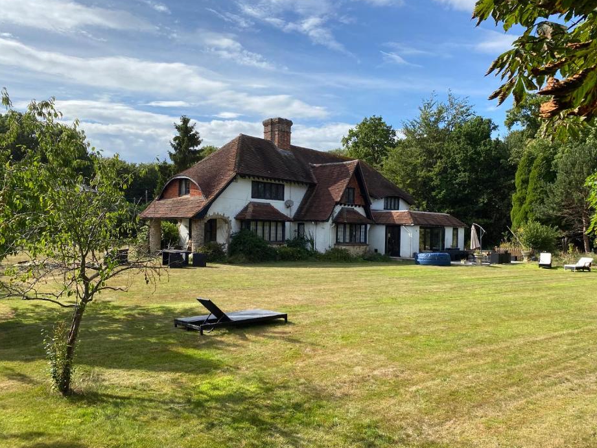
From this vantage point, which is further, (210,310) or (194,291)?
(194,291)

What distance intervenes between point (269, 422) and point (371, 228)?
32102 mm

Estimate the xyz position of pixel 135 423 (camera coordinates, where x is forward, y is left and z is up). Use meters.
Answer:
(5.40, 1.91, -2.34)

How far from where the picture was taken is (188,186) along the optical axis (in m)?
32.5

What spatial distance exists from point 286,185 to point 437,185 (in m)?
20.5

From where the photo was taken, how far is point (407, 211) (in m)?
35.3

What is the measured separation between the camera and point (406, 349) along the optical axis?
851 centimetres

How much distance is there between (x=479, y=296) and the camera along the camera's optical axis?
15.2 metres

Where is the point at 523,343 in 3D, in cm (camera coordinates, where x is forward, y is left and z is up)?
(906, -448, -237)

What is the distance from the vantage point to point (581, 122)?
3505 mm

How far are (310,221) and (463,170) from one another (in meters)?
20.8

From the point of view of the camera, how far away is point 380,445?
16.0ft

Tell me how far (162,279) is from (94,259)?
1285cm

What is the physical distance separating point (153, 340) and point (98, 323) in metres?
2.32

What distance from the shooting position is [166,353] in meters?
8.22

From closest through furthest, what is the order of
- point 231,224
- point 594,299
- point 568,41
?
point 568,41 < point 594,299 < point 231,224

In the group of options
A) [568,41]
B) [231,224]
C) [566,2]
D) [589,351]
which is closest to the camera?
[566,2]

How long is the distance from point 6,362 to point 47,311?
4625mm

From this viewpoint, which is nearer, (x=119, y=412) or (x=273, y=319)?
(x=119, y=412)

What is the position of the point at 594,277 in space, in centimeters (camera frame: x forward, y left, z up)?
(2270, -1479, -265)

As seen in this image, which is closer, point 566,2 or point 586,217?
point 566,2

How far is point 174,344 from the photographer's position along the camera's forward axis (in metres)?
8.78

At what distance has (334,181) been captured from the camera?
3557 centimetres
